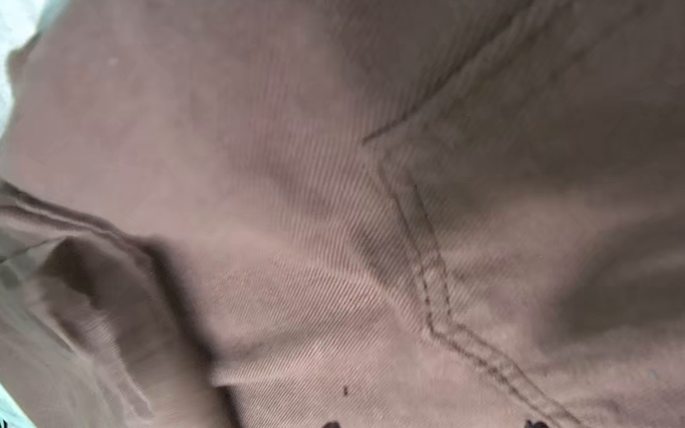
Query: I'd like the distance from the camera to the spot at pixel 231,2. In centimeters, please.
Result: 8.4 centimeters
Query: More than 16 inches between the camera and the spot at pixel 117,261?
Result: nope
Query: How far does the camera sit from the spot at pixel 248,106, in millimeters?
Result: 96 millimeters
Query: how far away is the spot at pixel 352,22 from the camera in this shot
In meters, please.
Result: 0.077 meters
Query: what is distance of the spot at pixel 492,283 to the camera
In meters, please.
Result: 0.098 meters
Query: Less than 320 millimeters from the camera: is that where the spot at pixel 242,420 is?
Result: yep
